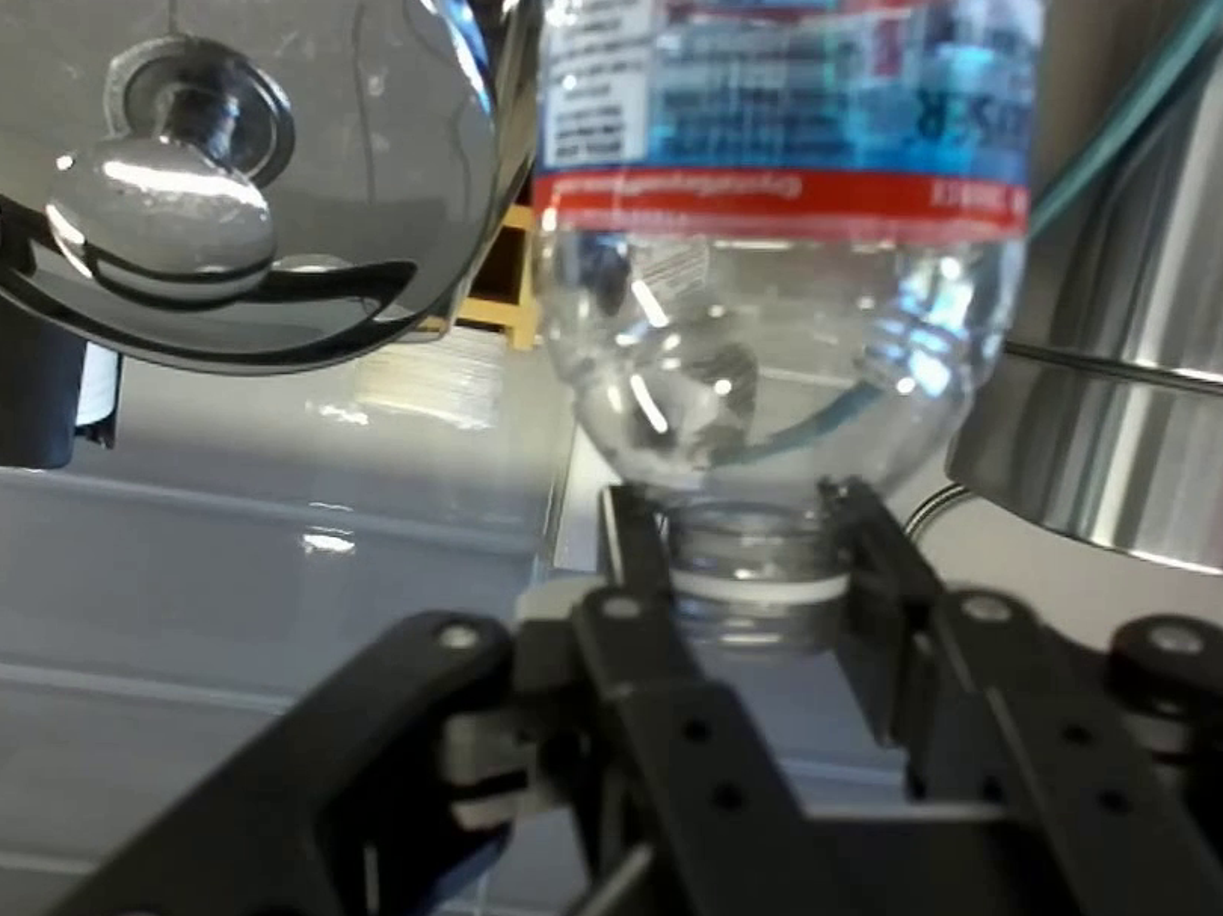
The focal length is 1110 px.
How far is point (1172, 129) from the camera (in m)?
0.279
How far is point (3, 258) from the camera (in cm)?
24.0
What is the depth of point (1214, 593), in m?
0.400
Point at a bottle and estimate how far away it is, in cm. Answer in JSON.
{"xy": [788, 58], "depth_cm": 12.8}
